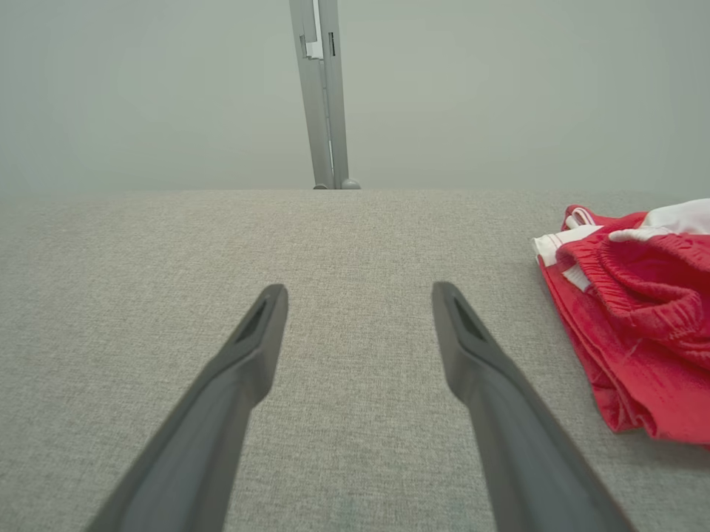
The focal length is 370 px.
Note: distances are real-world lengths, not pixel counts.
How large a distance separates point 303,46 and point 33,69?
513 millimetres

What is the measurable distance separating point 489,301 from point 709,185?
681 millimetres

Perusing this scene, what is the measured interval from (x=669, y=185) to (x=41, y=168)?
125.5cm

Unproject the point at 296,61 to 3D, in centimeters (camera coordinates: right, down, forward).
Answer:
(-9.6, -33.7, 59.3)

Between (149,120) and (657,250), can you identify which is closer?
(657,250)

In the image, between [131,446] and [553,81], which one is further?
[553,81]

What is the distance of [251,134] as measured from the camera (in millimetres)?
675

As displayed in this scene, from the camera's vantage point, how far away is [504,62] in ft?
1.846

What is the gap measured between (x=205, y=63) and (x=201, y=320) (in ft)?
1.754

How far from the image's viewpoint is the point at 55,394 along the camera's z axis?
0.216 m

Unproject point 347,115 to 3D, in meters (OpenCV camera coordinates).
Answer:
(-0.011, -0.266, 0.643)

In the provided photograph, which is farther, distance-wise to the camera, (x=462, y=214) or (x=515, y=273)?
(x=462, y=214)

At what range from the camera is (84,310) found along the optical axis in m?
0.271

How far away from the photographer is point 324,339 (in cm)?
23.8

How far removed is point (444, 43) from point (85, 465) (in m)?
0.648

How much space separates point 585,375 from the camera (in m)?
0.210

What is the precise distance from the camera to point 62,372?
22.8 cm

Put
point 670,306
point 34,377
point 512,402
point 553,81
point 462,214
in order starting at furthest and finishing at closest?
point 553,81
point 462,214
point 34,377
point 670,306
point 512,402

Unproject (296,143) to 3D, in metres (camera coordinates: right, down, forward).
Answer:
(-0.108, -0.229, 0.681)

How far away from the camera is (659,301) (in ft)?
0.633

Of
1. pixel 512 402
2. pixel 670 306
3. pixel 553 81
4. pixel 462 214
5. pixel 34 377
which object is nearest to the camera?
pixel 512 402

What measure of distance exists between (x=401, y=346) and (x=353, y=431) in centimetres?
6.2

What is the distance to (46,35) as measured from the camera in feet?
1.938
